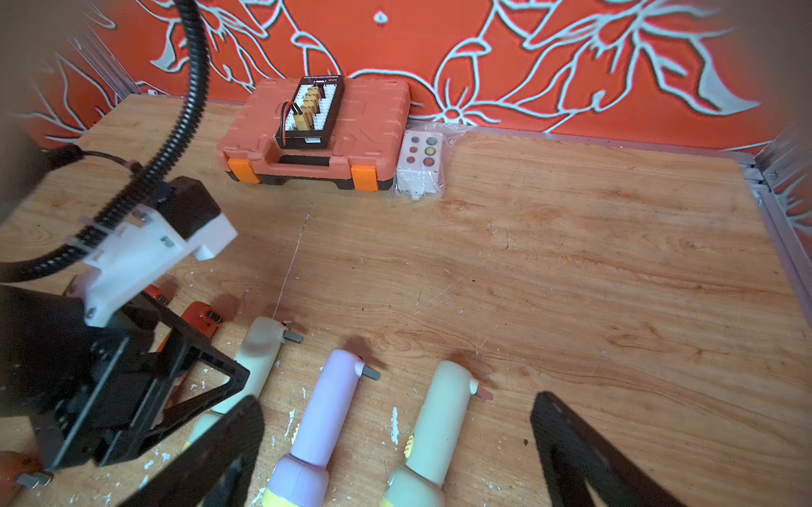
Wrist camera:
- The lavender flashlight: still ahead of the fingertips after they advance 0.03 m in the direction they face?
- Yes
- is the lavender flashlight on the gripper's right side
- No
